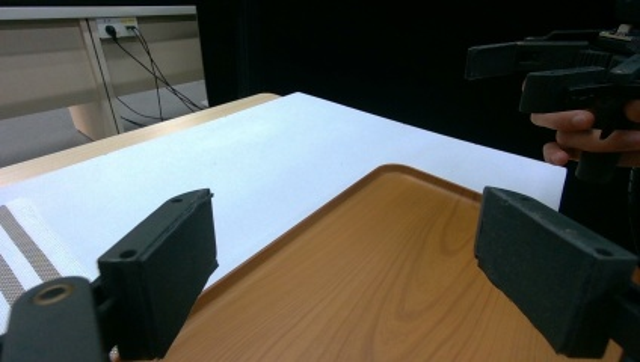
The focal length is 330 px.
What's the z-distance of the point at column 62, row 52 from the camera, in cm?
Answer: 123.7 cm
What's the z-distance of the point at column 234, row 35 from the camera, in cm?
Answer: 138.4 cm
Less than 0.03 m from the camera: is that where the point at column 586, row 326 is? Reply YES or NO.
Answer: NO
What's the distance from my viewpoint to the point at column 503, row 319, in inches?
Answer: 9.8 in
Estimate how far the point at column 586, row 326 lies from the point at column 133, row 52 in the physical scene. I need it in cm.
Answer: 185.9 cm
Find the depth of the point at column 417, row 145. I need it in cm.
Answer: 53.5 cm
